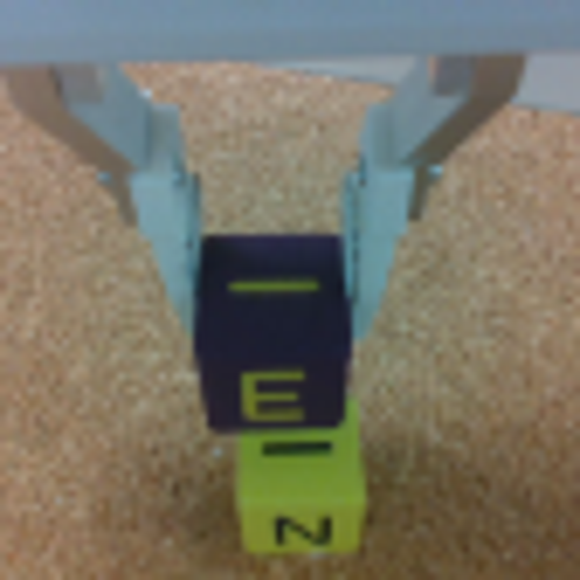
From the viewpoint of this photo, point (272, 321) is 168 mm away.
As for point (500, 176) and point (431, 562), the farther away is point (500, 176).
Measured from the camera, the farther of point (348, 134) and point (300, 369) is point (348, 134).
Between point (51, 355) and point (279, 528), the one that lies farther from the camera is point (51, 355).
The real-world distance between point (272, 321) and point (500, 176) is approximately 197 mm.
A string stretched from point (300, 369) to point (279, 528) would measure 61 mm.
